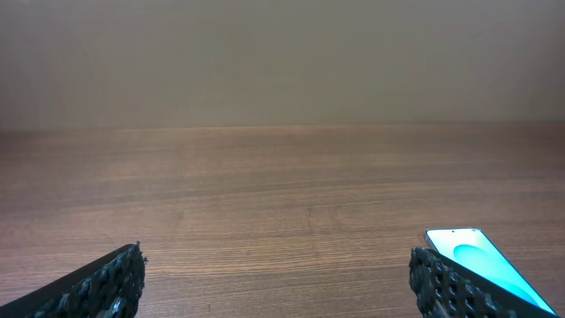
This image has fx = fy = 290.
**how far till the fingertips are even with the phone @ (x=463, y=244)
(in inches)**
7.0in from the fingertips.

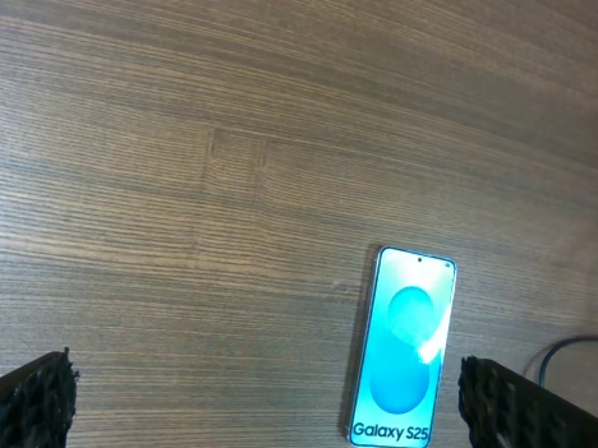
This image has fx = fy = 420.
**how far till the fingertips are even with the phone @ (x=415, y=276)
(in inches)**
7.6in from the fingertips.

